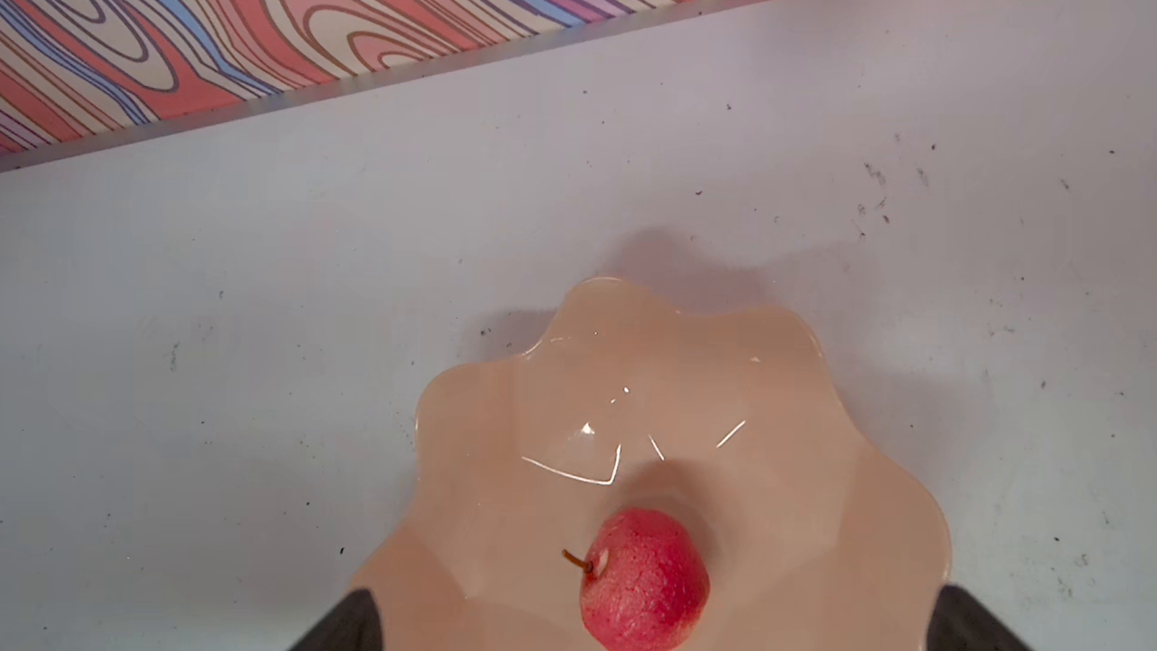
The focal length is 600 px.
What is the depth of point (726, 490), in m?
0.31
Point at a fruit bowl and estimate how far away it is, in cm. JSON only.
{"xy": [682, 416], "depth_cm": 32.7}
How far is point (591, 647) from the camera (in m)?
0.30
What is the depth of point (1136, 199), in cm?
33.3
